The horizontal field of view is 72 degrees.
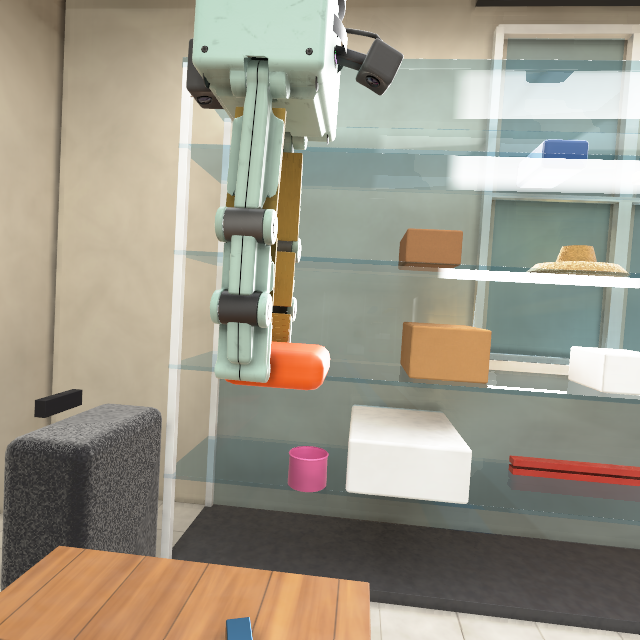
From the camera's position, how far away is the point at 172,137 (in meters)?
2.440

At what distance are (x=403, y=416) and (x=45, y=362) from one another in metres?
2.036

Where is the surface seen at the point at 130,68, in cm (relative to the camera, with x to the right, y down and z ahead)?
(-105.9, -140.6, 244.9)

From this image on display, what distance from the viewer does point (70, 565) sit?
2.333 feet

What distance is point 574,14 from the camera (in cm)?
221.9

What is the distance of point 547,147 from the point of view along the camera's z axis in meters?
1.796

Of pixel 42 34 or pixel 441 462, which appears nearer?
pixel 441 462

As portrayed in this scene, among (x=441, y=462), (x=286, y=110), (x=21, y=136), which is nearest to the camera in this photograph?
(x=286, y=110)

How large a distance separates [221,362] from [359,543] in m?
2.115

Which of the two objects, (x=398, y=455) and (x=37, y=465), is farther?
(x=398, y=455)

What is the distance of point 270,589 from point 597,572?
6.522ft

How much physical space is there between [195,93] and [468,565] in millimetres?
2219

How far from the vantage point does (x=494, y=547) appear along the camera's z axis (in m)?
2.133

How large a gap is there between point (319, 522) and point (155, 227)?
6.015ft

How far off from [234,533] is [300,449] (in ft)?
2.084

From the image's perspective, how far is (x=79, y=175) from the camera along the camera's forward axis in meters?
2.500

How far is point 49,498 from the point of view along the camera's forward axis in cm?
131.2

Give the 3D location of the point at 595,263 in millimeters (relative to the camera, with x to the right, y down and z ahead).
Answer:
(1105, -227, 1757)

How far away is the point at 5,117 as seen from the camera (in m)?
2.141

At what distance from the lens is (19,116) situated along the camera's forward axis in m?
2.225

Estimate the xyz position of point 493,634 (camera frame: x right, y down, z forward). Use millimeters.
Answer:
(643, 1166, 1625)

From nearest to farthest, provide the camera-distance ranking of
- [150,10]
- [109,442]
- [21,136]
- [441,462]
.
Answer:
[109,442]
[441,462]
[21,136]
[150,10]

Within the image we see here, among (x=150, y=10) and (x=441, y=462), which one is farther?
(x=150, y=10)
